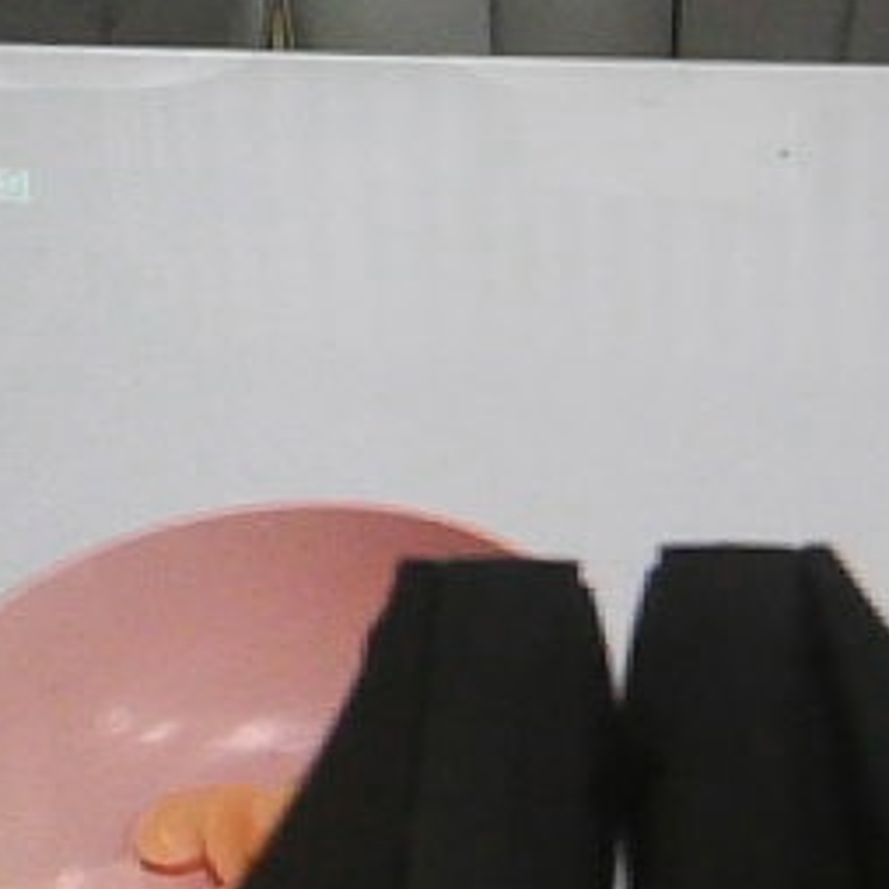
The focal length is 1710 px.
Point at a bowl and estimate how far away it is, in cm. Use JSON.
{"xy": [180, 656], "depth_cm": 41.2}
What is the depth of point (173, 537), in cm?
41.4
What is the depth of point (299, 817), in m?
0.087
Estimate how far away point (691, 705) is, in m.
0.101
